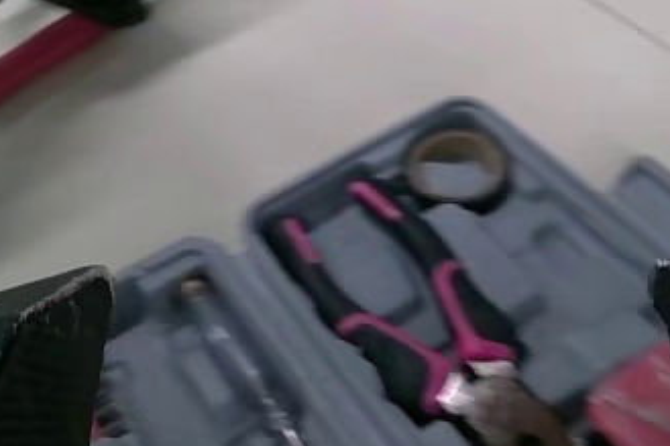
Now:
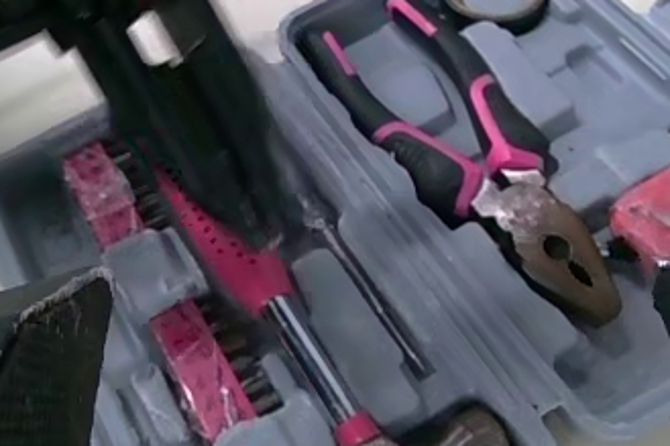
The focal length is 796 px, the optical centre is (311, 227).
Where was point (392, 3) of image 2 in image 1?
[354, 187]
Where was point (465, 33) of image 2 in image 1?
[428, 215]
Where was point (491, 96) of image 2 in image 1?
[457, 282]
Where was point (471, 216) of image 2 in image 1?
[440, 414]
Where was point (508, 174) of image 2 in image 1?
[476, 366]
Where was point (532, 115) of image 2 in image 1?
[499, 301]
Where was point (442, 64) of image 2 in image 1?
[407, 248]
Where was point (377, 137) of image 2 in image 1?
[342, 330]
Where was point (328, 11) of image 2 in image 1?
[290, 198]
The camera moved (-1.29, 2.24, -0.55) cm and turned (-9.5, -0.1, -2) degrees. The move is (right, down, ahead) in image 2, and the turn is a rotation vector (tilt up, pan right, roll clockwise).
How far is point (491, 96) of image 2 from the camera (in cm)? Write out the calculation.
Match in image 1: (457, 282)
Lens distortion: small
Corrected for the turn = (457, 282) rotated by (9.5, 0.1, 2) degrees = (459, 155)
Shift in y = 155 - 96 = 59 px
Pixels from centre = 155 - 227 = -72 px
Depth = (focal length · move down - pixels from centre · move ahead) / shift = (796 · 2.24 - (-72) · (-0.55)) / 59 = (1783.04 - 39.6) / 59 = 1743.44 / 59 = 29.5 cm
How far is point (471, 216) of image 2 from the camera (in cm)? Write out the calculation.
Match in image 1: (440, 414)
Lens distortion: small
Corrected for the turn = (440, 414) rotated by (9.5, 0.1, 2) degrees = (434, 283)
Shift in y = 283 - 216 = 67 px
Pixels from centre = 283 - 227 = 56 px
Depth = (focal length · move down - pixels from centre · move ahead) / shift = (796 · 2.24 - 56 · (-0.55)) / 67 = (1783.04 - (-30.8)) / 67 = 1813.84 / 67 = 27.1 cm
